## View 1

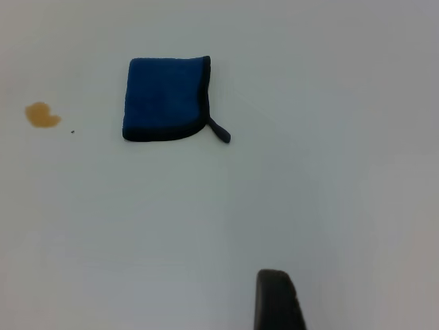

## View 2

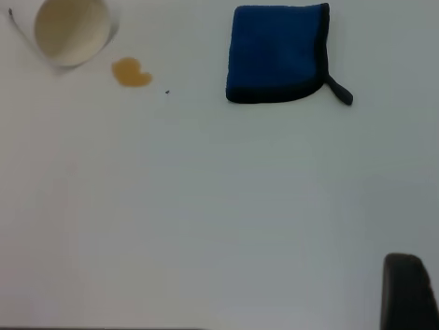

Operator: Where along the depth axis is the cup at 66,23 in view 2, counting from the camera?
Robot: 62.3 centimetres, roughly.
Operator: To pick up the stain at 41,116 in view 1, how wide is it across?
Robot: Maybe 3.3 centimetres.
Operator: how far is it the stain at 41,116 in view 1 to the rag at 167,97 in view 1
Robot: About 16.3 centimetres, straight-line.
